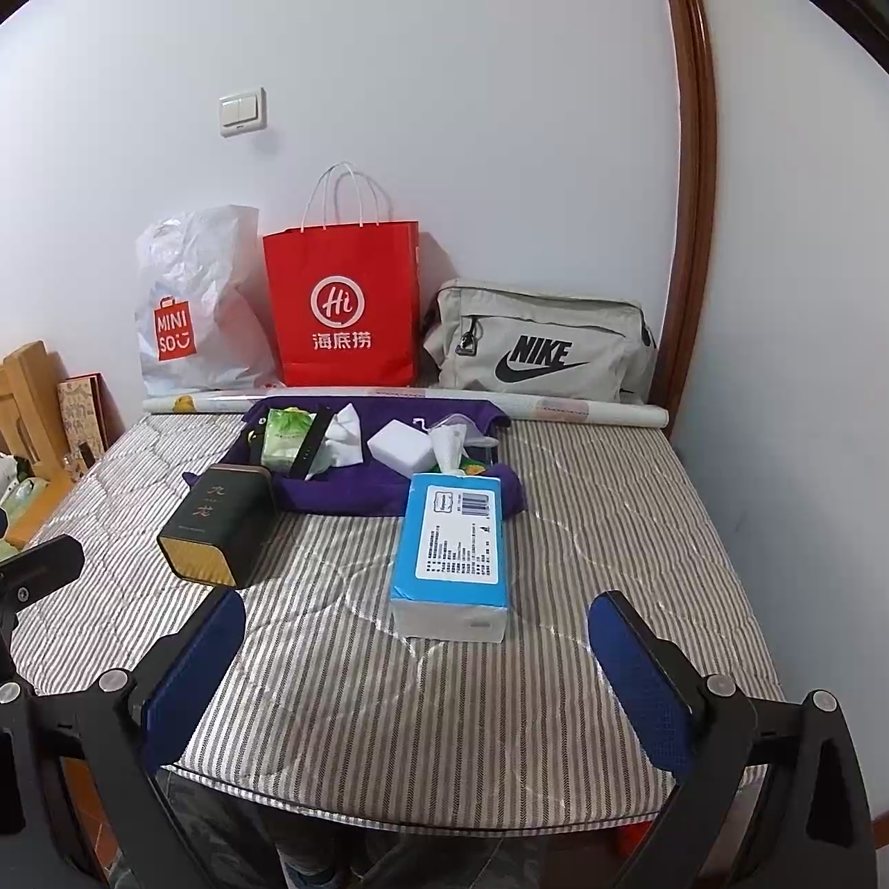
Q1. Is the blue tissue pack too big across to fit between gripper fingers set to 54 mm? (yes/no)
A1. yes

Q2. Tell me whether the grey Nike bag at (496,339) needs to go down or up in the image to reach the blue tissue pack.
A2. down

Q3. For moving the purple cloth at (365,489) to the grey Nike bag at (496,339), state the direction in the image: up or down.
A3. up

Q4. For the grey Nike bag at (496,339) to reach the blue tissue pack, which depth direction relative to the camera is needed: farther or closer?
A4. closer

